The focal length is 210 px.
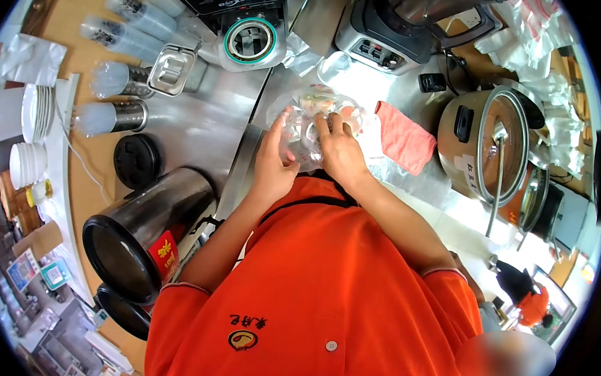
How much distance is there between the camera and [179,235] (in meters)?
0.45

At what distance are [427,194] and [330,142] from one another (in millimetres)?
540

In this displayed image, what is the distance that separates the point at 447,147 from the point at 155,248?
2.679 ft

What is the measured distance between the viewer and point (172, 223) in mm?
428

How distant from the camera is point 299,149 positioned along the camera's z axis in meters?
0.50

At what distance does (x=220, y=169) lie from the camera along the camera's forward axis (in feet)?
2.16

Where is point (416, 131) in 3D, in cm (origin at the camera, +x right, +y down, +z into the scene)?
(39.8, -18.5, 62.8)

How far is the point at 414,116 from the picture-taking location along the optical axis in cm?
62.6

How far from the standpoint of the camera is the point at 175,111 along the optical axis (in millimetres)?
717

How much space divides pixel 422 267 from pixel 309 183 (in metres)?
0.32

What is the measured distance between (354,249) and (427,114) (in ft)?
1.92

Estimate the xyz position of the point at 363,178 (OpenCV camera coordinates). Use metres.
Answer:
(0.119, -0.017, 0.392)

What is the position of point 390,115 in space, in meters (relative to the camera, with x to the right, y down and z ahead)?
(0.293, -0.227, 0.612)

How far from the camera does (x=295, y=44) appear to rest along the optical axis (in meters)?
0.53

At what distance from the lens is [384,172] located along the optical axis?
0.69 m

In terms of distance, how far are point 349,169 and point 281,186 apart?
0.13 meters

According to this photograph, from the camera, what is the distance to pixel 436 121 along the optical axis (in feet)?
2.04
